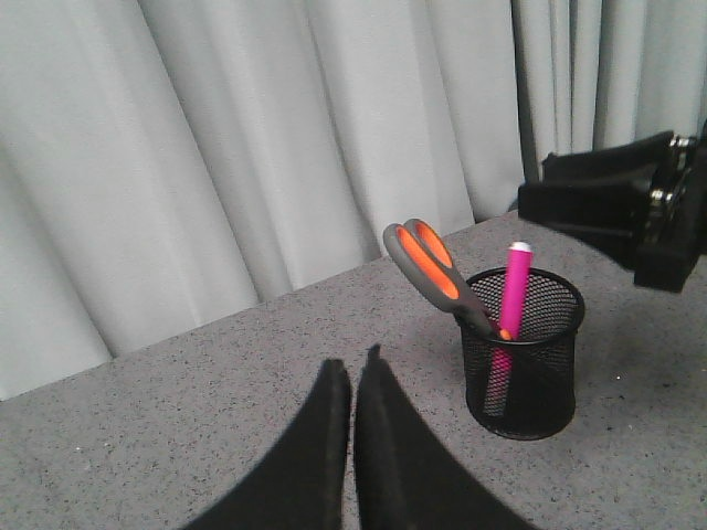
lens-to-point at (176, 274) distance:
545 millimeters
distance camera to the point at (485, 469):
384 millimeters
direct distance the point at (357, 237)–the point at (375, 22):
233 millimeters
the point at (375, 22) range from camera:
516 millimeters
